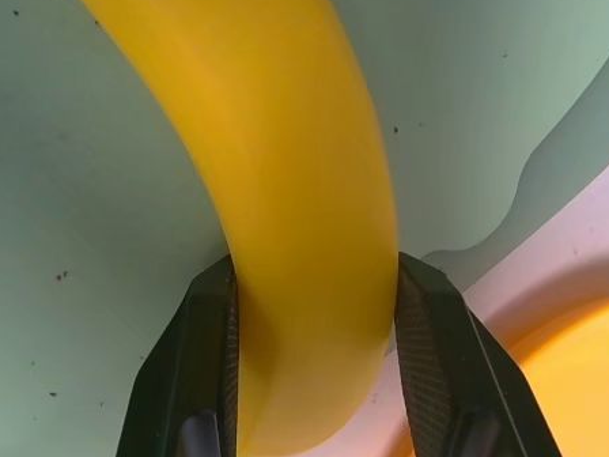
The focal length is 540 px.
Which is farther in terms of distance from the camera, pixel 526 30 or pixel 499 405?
pixel 526 30

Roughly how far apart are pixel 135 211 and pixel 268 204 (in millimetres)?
34

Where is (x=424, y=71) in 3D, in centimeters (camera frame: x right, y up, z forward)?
(3.1, 4.1, 14.3)

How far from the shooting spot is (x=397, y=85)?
0.14 metres

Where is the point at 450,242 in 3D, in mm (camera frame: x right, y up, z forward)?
(45, -5, 170)

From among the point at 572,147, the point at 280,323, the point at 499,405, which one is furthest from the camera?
the point at 572,147

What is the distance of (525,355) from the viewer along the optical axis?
19.4cm

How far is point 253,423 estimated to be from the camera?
0.434ft

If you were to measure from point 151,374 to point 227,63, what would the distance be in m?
0.06

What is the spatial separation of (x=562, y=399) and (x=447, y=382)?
0.496ft

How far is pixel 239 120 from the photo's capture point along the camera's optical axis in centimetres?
10.0

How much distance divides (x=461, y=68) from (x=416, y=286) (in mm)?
66

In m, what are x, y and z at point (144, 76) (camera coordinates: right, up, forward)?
(-0.033, 0.031, 0.108)

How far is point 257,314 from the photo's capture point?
0.12m

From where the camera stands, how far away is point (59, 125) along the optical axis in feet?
0.35

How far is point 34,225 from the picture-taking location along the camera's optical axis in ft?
0.37

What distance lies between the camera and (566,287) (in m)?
0.20

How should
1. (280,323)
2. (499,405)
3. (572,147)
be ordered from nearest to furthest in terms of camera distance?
(499,405), (280,323), (572,147)

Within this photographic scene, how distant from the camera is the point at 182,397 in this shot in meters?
0.08

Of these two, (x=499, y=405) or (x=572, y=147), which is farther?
(x=572, y=147)

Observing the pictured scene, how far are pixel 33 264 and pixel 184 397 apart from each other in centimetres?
5.5

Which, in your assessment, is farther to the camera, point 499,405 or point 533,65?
point 533,65

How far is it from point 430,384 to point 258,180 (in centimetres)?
5.0
